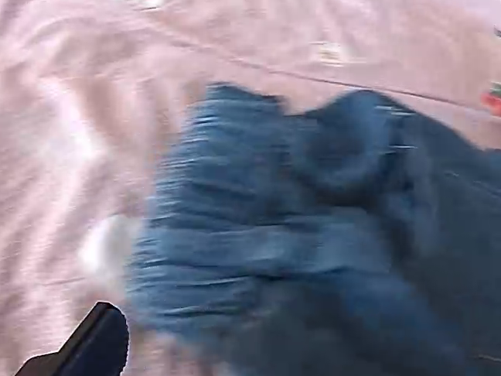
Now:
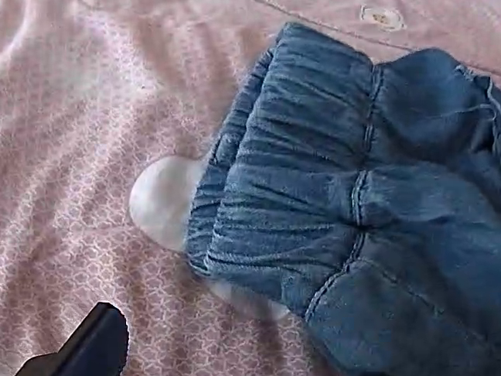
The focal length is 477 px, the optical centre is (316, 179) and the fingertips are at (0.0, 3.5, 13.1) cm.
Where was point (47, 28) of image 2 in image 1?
[6, 97]
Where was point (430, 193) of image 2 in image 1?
[328, 245]
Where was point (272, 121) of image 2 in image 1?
[192, 184]
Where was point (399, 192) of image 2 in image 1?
[300, 245]
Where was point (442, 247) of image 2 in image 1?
[346, 297]
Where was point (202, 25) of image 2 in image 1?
[149, 82]
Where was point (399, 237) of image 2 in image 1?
[304, 286]
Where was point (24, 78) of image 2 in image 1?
out of view
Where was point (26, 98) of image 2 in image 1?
out of view
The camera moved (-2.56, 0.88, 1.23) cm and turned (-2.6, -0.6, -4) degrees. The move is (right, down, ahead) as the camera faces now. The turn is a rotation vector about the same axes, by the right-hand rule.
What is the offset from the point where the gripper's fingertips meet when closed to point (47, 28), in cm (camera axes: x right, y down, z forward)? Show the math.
Same point in image 1: (6, 97)
Lens distortion: too large to triangulate
Estimated depth ~ 18.6 cm
Right of the camera ~ -12.3 cm
Down from the camera ~ -7.0 cm
Offset = (right, down, depth) - fingertips = (-12.3, -7.0, 18.6) - (0.0, 3.5, 13.1) = (-12.3, -10.5, 5.5) cm
Between the fingers? no
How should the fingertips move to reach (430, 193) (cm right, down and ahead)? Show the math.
Same point in image 1: (328, 245)
Lens distortion: small
With the camera's turn undone = (328, 245) rotated by (2.6, 0.6, 4) degrees = (329, 224)
Parallax in x = 329 - 430 = -101 px
Pixels from centre = 329 - 316 = 13 px
Depth = (focal length * move right - pixels from centre * move ahead) / parallax = (477 * (-2.56) - 13 * 1.23) / (-101) = (-1221.12 - 15.99) / (-101) = -1237.11 / (-101) = 12.2 cm
Right of the camera = (x - centre x) * depth / focal length = (430 - 316) * 12.2 / 477 = 2.9 cm
Down from the camera = (y - centre y) * depth / focal length = (193 - 179) * 12.2 / 477 = 0.4 cm
Offset = (right, down, depth) - fingertips = (2.9, 0.4, 12.2) - (0.0, 3.5, 13.1) = (2.9, -3.1, -0.9) cm
Between the fingers? no
